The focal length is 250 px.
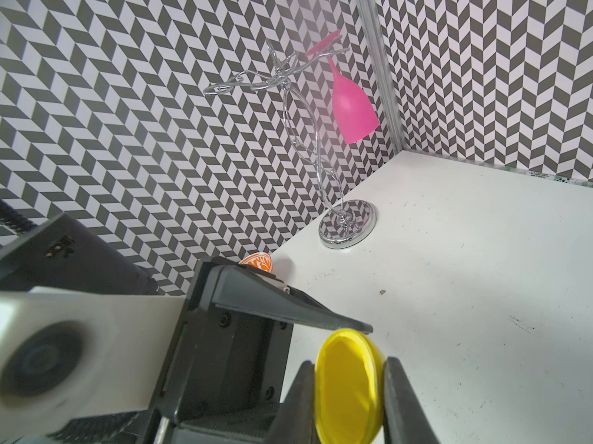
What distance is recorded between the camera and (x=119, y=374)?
0.112 meters

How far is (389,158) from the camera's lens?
2.551 ft

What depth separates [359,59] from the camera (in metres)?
0.647

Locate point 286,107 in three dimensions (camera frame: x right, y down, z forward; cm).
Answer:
(-1.6, -25.7, 62.0)

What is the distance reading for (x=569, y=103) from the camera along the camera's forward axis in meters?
0.342

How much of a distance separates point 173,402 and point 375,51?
77.1 centimetres

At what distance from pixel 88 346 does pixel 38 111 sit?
571 mm

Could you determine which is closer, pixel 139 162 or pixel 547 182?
pixel 547 182

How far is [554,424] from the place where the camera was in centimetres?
20.8

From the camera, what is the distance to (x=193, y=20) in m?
0.516

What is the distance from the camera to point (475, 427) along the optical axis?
239mm

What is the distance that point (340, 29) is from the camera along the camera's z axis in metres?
0.606

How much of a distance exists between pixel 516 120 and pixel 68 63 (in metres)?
0.798

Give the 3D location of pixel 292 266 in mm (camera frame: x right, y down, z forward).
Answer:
(-2, 99, 590)

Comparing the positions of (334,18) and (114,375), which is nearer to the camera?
(114,375)

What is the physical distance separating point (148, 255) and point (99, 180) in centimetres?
17.5

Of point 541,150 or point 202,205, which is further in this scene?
point 202,205

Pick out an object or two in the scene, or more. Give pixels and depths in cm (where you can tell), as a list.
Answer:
- wire rack (345, 217)
- white table (500, 269): 34.6 cm
- inverted pink glass (351, 104)
- partly hidden orange bowl (258, 261)
- yellow jar (346, 376): 8.4 cm
